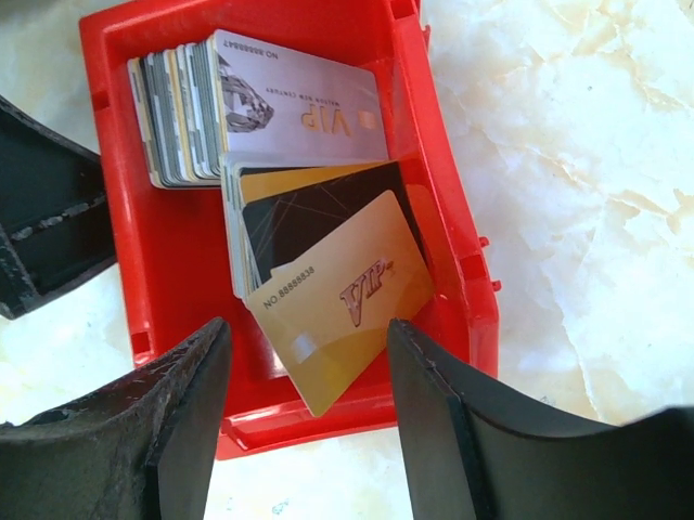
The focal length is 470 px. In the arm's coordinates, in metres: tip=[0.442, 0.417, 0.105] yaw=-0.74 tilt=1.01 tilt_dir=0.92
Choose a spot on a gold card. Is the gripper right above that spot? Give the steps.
Gold card: pixel (356, 284)
Going straight down, the gripper lands at: (320, 327)
Gap right in the image ≈ 0.012 m
Gap up in the image ≈ 0.016 m
Image right, in the arm's axes = (cos(yaw), sin(yaw)) = (cos(-0.74), sin(-0.74)) = (0.738, -0.674)
Image up, in the arm's axes = (-sin(yaw), cos(yaw)) = (0.674, 0.738)
Move = gap right * image right + gap up * image up = 0.012 * (0.738, -0.674) + 0.016 * (0.674, 0.738) = (0.020, 0.004) m
Goal = tip + move = (0.442, 0.417) + (0.020, 0.004) = (0.462, 0.421) m
Distance to move = sqrt(0.020^2 + 0.004^2) = 0.02040 m
Lined up (within 0.02 m)? 0.02040 >= 0.02, so no
